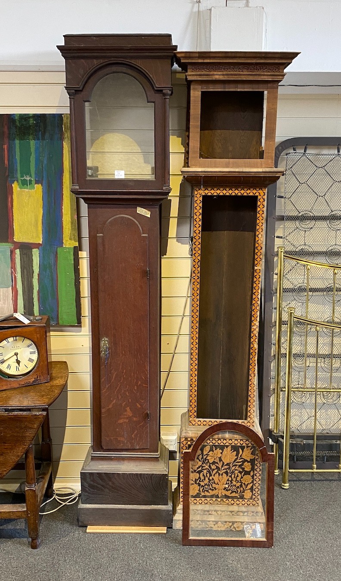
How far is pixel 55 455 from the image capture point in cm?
239

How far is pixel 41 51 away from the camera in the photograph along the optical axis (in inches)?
79.0

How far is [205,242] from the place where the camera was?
212 centimetres

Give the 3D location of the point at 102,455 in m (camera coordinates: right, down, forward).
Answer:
(-0.33, 0.81, 2.13)

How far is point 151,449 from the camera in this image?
2129 millimetres

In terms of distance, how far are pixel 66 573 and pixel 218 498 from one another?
29.3 inches

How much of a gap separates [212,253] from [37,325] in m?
0.90

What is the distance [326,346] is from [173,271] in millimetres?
1011

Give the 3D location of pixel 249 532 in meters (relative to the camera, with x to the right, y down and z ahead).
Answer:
(0.36, 1.11, 2.01)

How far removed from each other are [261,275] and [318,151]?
0.72 meters

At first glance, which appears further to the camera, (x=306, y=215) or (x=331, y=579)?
(x=306, y=215)

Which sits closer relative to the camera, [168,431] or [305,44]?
[305,44]

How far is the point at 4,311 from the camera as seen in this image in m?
2.26

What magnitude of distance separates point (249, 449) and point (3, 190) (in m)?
1.73

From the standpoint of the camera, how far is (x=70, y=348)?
7.59 feet

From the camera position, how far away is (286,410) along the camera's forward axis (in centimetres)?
233

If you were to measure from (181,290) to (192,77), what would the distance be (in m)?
1.00

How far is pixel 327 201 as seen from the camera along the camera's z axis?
7.82 feet

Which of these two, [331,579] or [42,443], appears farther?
[42,443]

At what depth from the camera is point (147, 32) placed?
1996mm

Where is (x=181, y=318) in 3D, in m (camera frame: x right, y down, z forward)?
(0.06, 0.15, 2.29)
